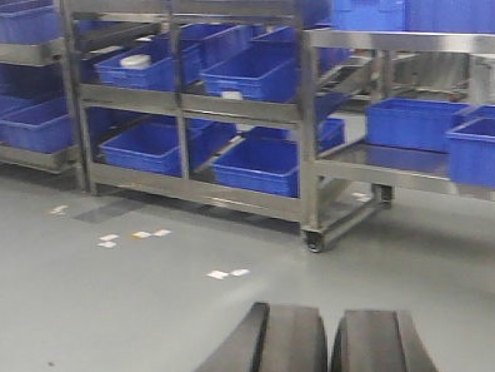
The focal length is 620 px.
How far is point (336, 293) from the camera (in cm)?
220.5
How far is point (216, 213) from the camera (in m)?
2.898
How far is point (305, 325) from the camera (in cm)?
10.6
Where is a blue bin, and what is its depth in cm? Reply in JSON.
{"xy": [401, 129], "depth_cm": 244.1}
